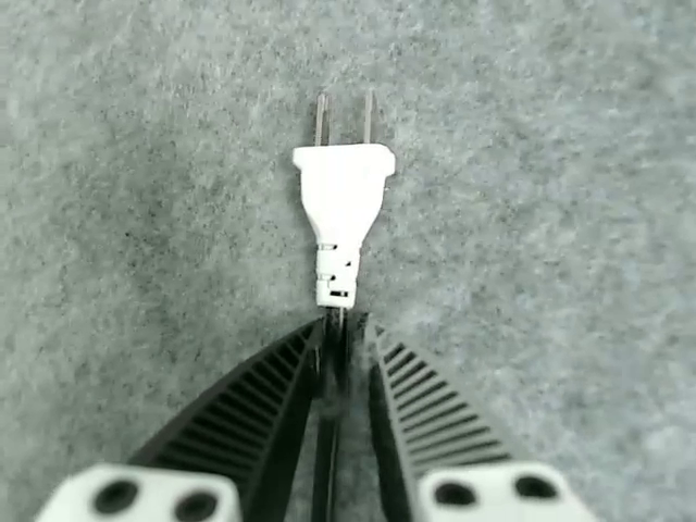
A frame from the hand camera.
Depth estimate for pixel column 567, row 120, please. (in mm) 136 mm
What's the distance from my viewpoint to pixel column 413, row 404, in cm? 9.4 cm
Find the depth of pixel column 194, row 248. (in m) 0.157 m
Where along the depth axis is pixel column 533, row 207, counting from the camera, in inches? 5.4 in
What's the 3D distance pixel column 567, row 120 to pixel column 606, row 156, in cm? 1.4 cm
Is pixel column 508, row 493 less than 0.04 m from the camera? no
